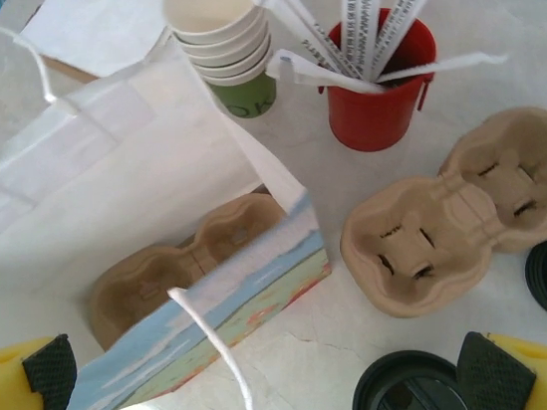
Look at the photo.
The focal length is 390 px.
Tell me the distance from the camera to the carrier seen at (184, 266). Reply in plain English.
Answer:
The photo places the carrier seen at (184, 266) at a depth of 37.9 cm.
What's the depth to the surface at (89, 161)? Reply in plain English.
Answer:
The range from the camera to the surface at (89, 161) is 24.0 cm.
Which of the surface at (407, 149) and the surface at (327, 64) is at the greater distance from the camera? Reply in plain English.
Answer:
Between the surface at (407, 149) and the surface at (327, 64), the more distant from the lens is the surface at (407, 149).
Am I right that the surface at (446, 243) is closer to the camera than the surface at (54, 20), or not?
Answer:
yes
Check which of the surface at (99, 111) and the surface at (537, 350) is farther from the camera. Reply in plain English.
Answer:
Out of the surface at (99, 111) and the surface at (537, 350), the one further from the camera is the surface at (99, 111).
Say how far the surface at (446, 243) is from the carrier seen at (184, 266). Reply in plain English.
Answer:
The segment joining the surface at (446, 243) and the carrier seen at (184, 266) has a length of 24.2 cm.
